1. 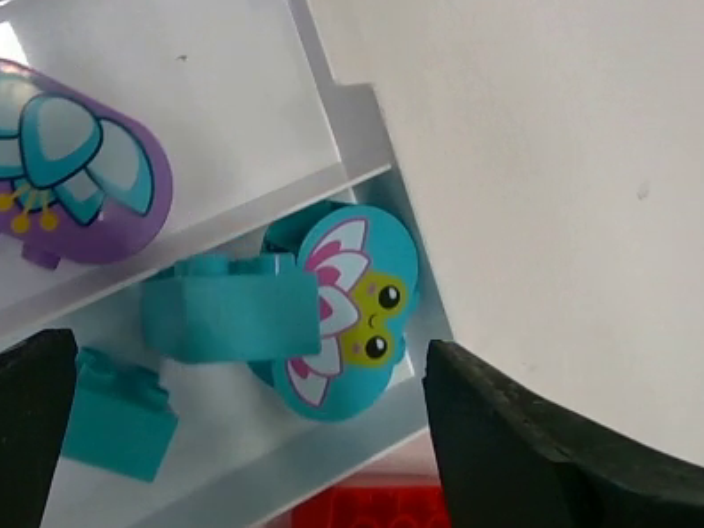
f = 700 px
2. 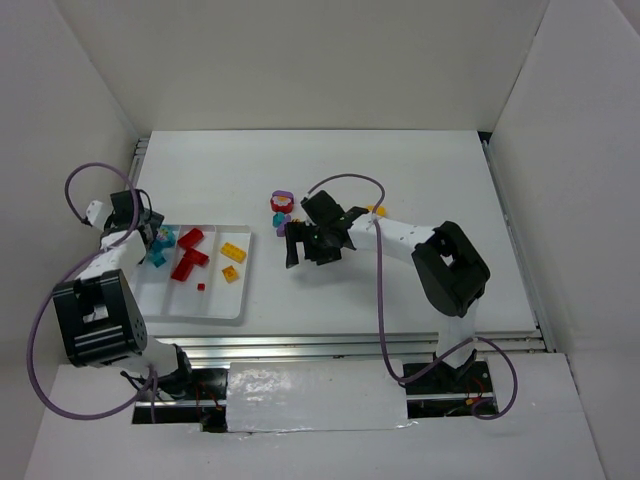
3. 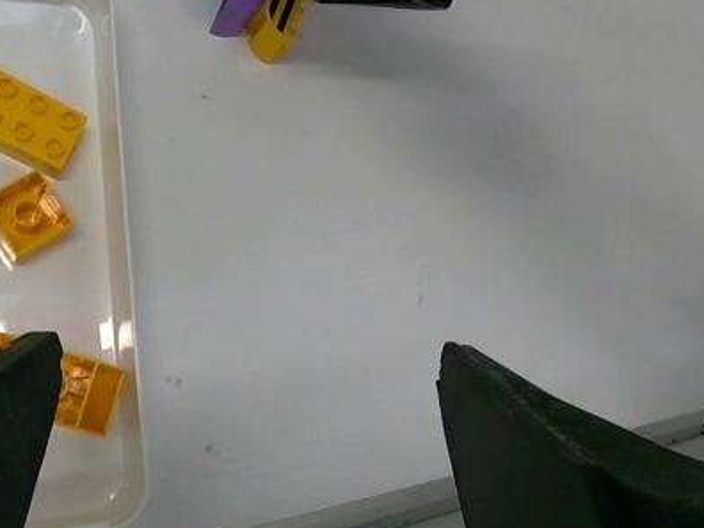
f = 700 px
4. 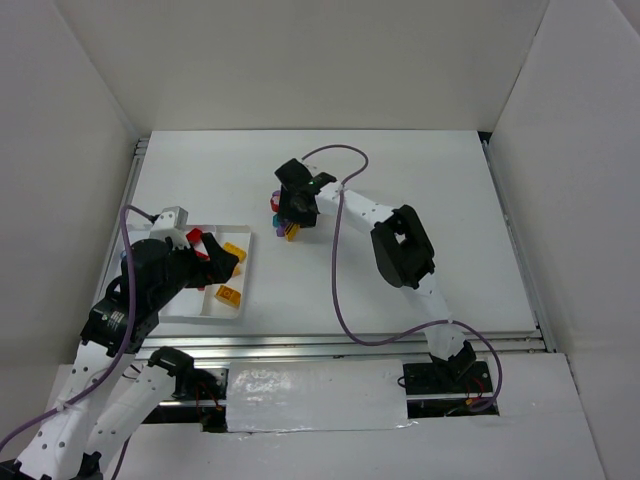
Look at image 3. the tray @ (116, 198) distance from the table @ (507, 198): 0.272 m
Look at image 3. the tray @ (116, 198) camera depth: 0.335 m
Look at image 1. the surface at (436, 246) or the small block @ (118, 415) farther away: the surface at (436, 246)
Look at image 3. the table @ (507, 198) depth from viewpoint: 0.493 m
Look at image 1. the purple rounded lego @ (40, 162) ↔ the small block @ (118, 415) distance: 0.066 m
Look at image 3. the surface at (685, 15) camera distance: 0.628 m
